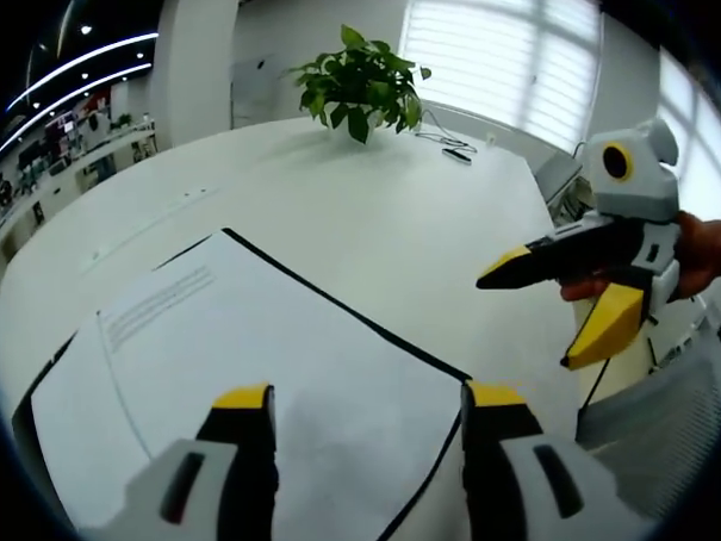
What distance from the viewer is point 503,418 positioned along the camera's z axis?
0.067 metres

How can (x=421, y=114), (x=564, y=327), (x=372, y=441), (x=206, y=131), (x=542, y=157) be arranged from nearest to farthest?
(x=372, y=441), (x=564, y=327), (x=421, y=114), (x=542, y=157), (x=206, y=131)

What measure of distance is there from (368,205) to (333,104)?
401mm

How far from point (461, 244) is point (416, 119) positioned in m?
0.551

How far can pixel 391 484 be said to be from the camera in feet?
0.335

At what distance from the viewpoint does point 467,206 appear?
41.7cm

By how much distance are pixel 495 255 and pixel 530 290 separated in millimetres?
71

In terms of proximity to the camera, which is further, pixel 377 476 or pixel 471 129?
pixel 471 129

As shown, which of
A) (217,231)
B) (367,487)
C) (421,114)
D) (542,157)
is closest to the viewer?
(367,487)

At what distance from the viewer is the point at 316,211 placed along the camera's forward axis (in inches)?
13.28

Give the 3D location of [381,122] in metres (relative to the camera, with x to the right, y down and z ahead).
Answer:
(0.066, -0.478, 0.706)

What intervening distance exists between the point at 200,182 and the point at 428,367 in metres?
0.498

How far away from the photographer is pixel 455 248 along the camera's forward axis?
0.306m

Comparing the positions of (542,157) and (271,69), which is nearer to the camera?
(542,157)

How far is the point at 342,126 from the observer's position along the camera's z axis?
59.7 centimetres

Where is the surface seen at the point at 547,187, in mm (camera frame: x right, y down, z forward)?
(642, -289, 655)

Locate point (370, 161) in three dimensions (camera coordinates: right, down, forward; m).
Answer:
(0.021, -0.257, 0.553)

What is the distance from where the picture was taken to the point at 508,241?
341 millimetres

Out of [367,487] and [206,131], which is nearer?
[367,487]

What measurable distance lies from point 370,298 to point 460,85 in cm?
222.4

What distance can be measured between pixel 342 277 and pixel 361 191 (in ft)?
0.703

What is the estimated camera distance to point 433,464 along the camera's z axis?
4.43 inches

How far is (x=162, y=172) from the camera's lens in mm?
465
